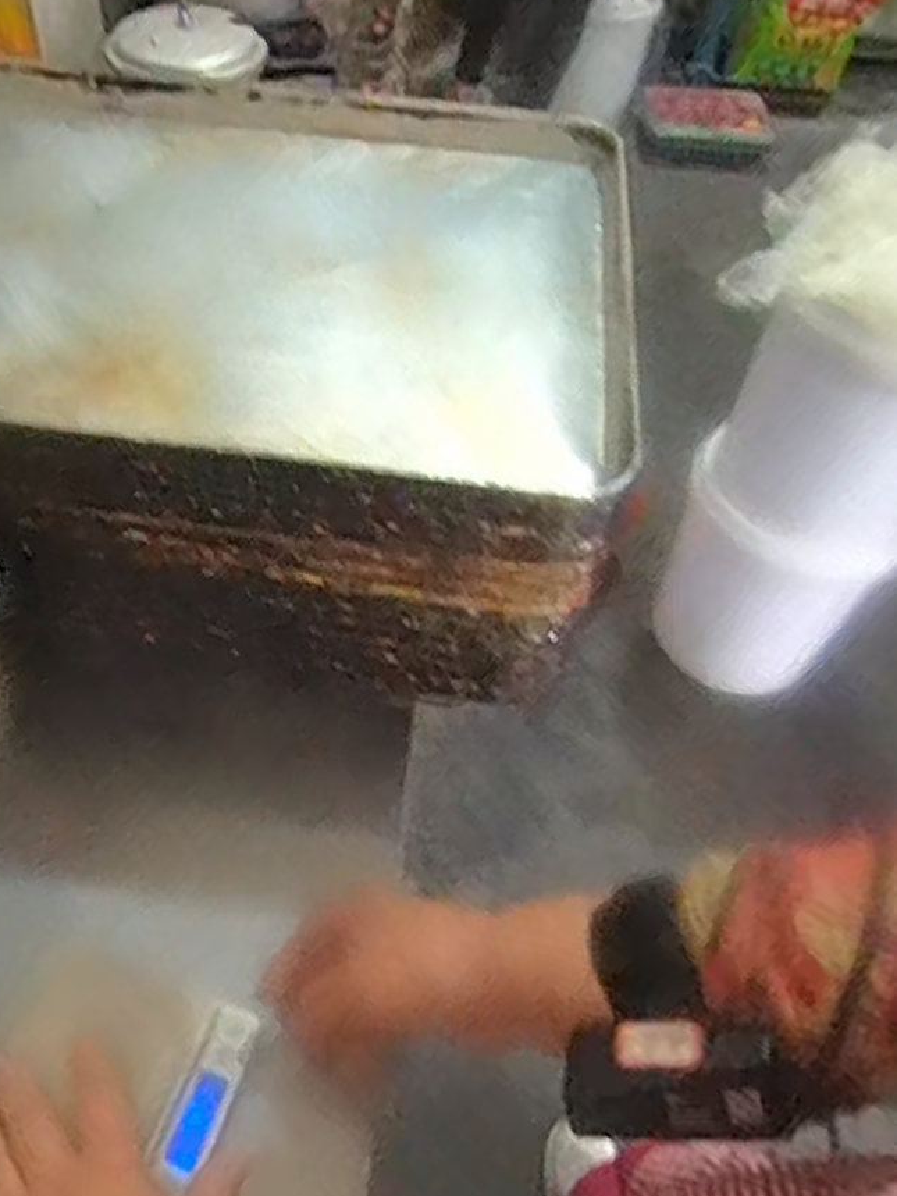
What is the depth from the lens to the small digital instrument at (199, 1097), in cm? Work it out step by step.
Edges: (248, 1009), (165, 1182)
True span across the view ≈ 9.3 cm
Span in the image = sqrt((248 - 165)^2 + (1182 - 1009)^2) = 192 px
Focal length ≈ 980 px
Distance = focal length * true span / span in the image = 980 * 9.3 / 192 = 47.5 cm
